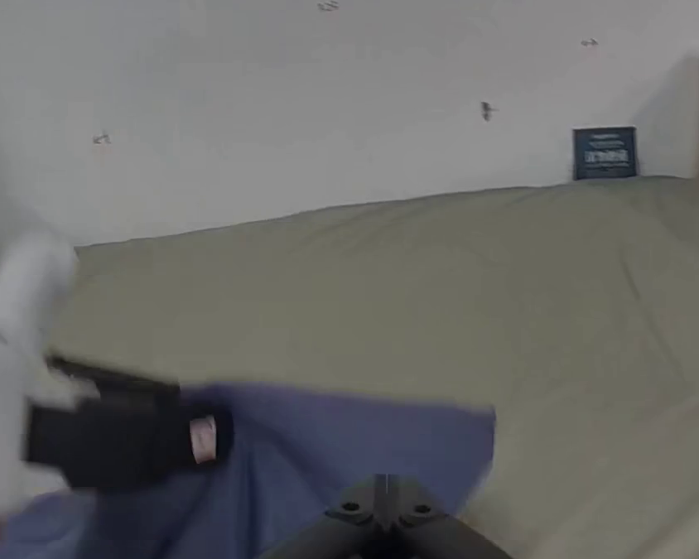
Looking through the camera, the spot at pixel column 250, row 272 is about 31 in away.
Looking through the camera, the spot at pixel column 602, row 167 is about 42 in away.
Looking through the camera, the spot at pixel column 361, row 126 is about 42 in away.
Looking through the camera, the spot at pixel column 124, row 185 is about 46 in away.
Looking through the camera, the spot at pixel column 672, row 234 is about 26 in away.
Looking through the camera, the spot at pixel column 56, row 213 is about 48 in away.
